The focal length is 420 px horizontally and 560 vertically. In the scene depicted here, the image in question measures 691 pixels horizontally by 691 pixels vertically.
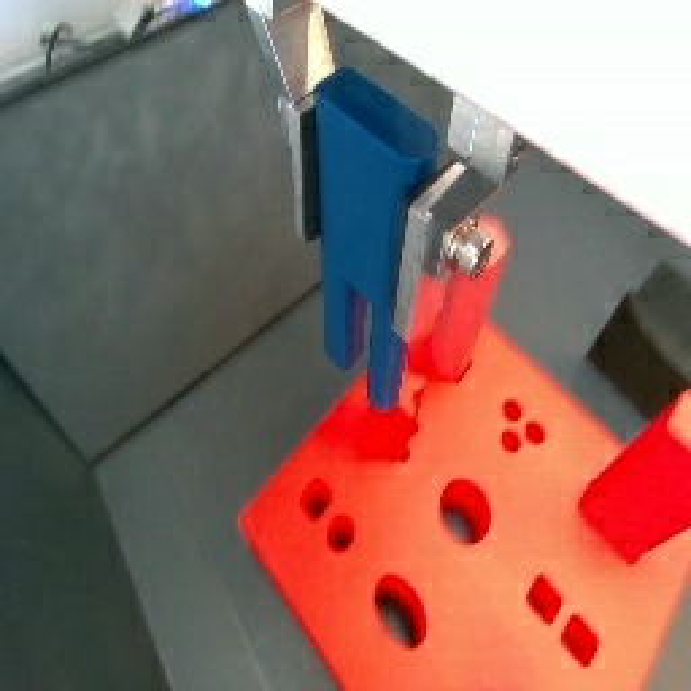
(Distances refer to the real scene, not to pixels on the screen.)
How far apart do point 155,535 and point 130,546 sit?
0.019 meters

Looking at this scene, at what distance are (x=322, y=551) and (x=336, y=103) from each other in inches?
8.87

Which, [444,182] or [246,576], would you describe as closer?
[444,182]

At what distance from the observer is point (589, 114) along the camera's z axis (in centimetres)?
6.8

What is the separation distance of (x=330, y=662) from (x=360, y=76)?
0.243 m

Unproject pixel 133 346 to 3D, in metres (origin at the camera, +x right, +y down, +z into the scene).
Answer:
(-0.177, -0.001, 0.365)

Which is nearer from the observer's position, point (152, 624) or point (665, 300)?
point (152, 624)

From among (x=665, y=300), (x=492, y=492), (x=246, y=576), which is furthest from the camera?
(x=665, y=300)

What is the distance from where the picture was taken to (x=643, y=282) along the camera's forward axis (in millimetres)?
443

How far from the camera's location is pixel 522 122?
0.076 metres

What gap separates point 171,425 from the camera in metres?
0.379

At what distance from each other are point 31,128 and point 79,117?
34 mm

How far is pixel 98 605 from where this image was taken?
0.277 m

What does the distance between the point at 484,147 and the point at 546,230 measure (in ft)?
1.420

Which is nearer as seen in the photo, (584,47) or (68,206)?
(584,47)

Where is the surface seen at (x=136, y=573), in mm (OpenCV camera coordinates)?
(-156, 131, 325)

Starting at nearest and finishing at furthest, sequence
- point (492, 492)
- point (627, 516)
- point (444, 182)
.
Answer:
point (444, 182)
point (627, 516)
point (492, 492)

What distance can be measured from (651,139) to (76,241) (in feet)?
1.243

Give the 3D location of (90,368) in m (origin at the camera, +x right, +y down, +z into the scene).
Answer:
(-0.207, 0.013, 0.352)

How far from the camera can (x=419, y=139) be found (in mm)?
113

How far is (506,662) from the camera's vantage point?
0.253m

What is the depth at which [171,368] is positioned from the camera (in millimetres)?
381

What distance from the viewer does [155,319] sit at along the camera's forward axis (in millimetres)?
371
